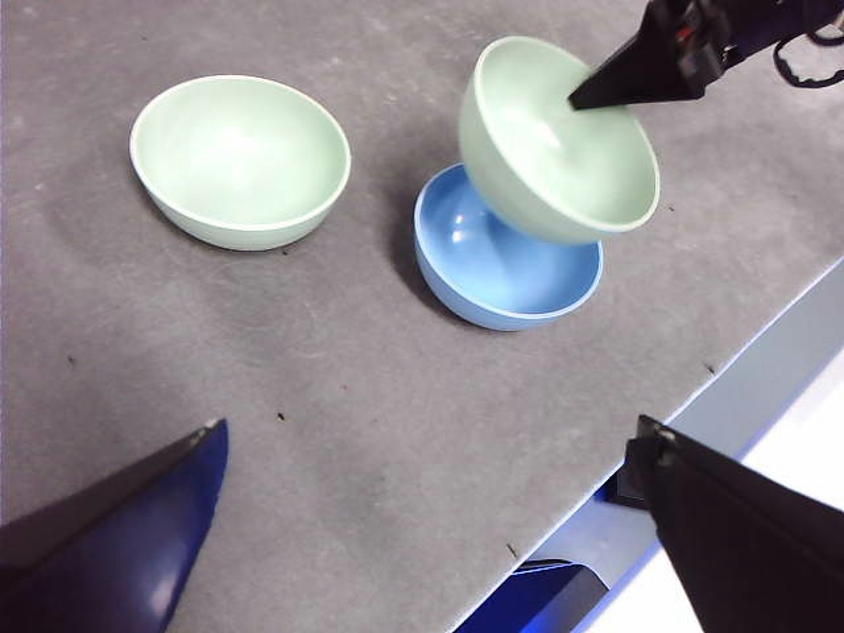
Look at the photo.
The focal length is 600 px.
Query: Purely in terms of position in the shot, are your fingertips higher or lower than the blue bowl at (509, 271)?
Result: lower
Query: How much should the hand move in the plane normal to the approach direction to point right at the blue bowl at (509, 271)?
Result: right 2.3 inches and down 2.1 inches
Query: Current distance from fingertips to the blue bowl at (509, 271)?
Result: roughly 13.1 inches
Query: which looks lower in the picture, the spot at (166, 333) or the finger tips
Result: the finger tips
